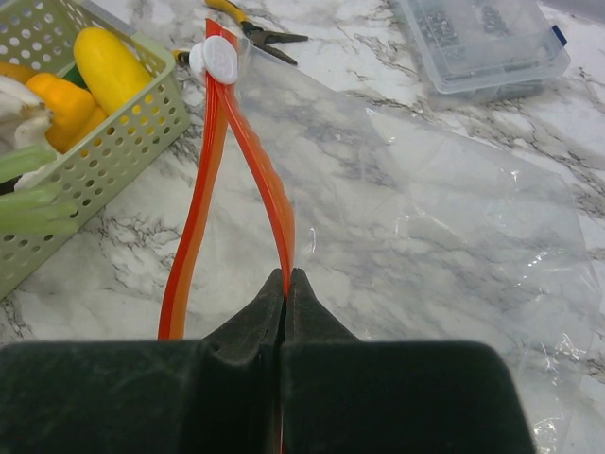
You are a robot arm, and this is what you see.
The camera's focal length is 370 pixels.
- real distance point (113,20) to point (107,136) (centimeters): 13.0
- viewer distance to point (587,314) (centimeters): 30.9
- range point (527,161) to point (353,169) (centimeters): 17.5
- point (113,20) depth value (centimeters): 35.4
